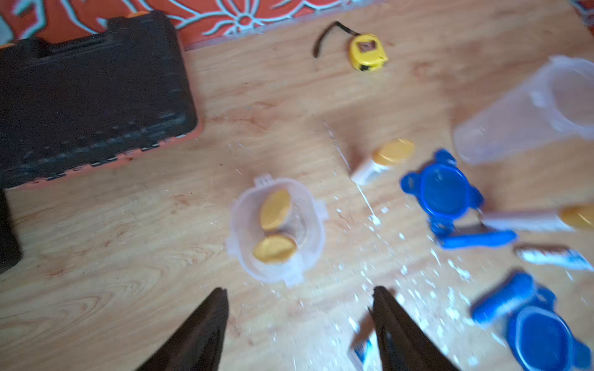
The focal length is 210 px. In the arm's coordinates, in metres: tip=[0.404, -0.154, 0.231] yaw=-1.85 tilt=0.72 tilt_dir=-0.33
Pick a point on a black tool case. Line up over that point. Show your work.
Black tool case: pixel (96, 97)
Where the gripper would land: (294, 256)
Error right in the image ~ -0.272 m
Error up in the image ~ 0.199 m
Image right, in the arm's axes = (cos(yaw), sin(yaw)) = (cos(-1.85), sin(-1.85)) = (-0.276, -0.961)
Image up, in the arm's axes = (-sin(yaw), cos(yaw)) = (0.961, -0.276)
Move = error right * image right + error up * image up = -0.272 * (-0.276, -0.961) + 0.199 * (0.961, -0.276) = (0.266, 0.206) m
New position = tip + move = (0.404, -0.154) + (0.266, 0.206) = (0.670, 0.052) m
Distance to move = sqrt(0.266**2 + 0.206**2) = 0.336 m
Lined up before moving (within 0.02 m)? 0.336 >= 0.02, so no
